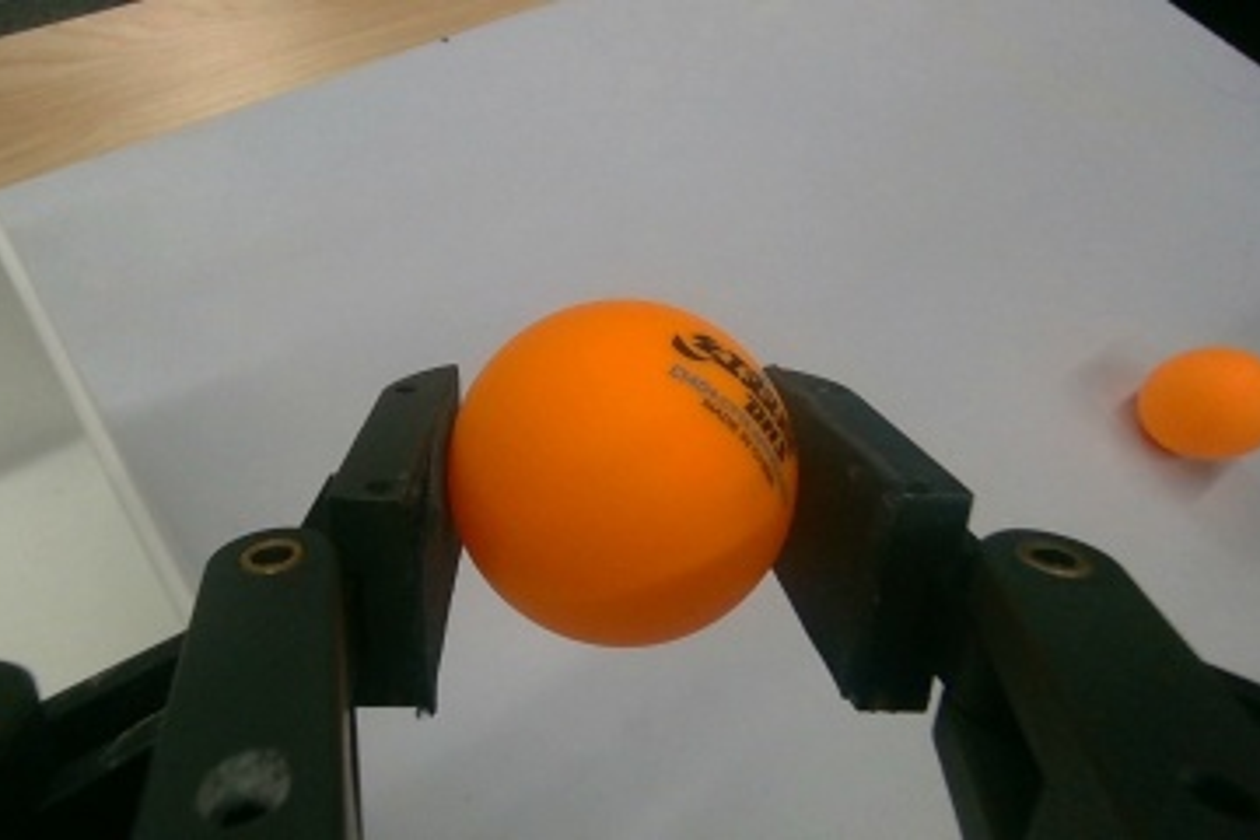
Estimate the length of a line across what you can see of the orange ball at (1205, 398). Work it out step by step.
Real size: about 3.8 cm
Endpoints: (1205, 348), (1205, 456)
Size in pixels = 456 - 348 = 108 px
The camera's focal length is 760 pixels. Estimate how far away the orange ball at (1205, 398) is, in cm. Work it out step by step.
Depth = focal length * real size / size in pixels = 760 * 3.8 / 108 = 26.7 cm
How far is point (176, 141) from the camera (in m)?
0.286
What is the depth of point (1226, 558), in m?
0.266
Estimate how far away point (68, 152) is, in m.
0.300
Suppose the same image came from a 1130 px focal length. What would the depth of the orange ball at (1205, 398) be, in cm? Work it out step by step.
Depth = focal length * real size / size in pixels = 1130 * 3.8 / 108 = 39.8 cm
